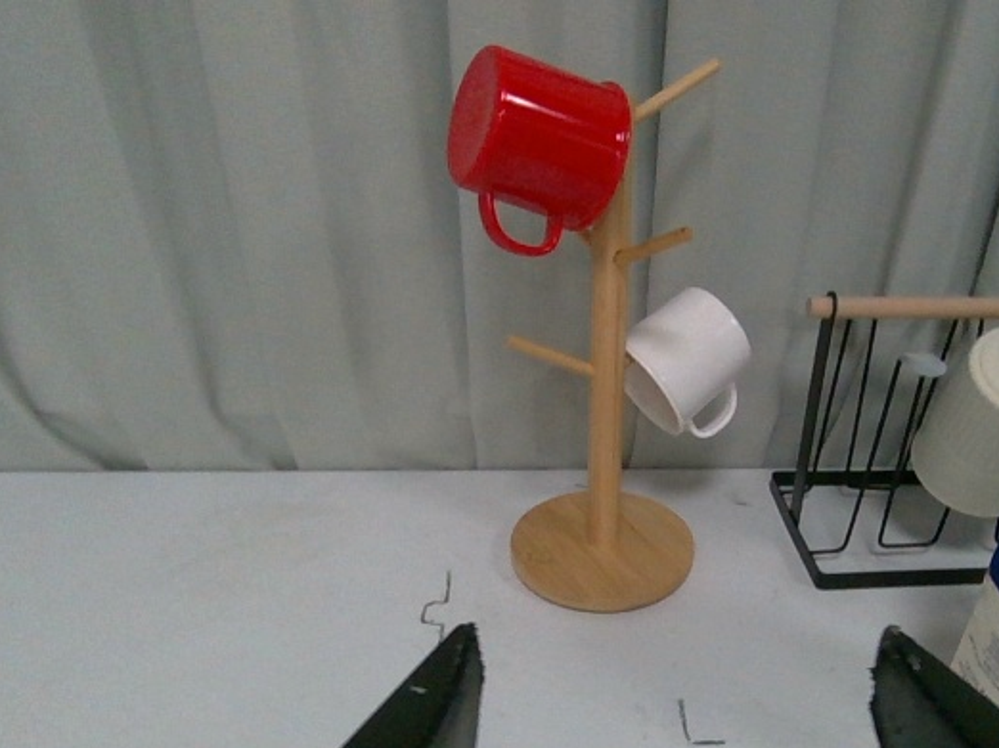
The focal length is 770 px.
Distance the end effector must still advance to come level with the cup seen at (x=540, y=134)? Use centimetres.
29.1 cm
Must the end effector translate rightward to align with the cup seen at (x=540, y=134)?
No
